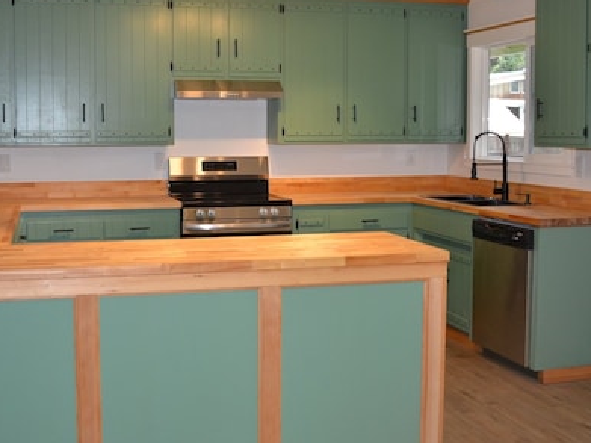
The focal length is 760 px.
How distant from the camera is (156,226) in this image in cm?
505

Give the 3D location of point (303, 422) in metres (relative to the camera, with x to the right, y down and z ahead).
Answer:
(0.03, 0.76, 2.94)

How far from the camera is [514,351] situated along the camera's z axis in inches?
177

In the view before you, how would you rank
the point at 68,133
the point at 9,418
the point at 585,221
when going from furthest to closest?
the point at 68,133, the point at 585,221, the point at 9,418

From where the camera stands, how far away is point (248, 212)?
5.21 metres

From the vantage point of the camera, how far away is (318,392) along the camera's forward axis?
294 centimetres

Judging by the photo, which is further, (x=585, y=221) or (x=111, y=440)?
(x=585, y=221)

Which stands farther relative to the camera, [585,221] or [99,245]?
[585,221]

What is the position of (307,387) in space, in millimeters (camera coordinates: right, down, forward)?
(44, 628, 2929)

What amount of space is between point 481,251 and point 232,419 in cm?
242

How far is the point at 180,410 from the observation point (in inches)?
111

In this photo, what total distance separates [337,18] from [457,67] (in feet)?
3.41

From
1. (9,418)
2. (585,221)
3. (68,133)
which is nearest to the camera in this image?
(9,418)

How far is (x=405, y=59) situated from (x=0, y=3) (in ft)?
9.71

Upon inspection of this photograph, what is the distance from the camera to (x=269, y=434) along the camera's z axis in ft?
9.53

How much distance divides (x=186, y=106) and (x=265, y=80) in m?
0.64

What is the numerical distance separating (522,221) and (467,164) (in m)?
1.75

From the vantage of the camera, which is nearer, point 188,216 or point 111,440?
point 111,440

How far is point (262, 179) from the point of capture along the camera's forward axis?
5884 millimetres

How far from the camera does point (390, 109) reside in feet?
19.1

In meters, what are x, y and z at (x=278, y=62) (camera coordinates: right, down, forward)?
(-0.12, -1.16, 5.54)

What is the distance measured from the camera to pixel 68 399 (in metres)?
2.70

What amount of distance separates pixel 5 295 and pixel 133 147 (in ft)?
10.2
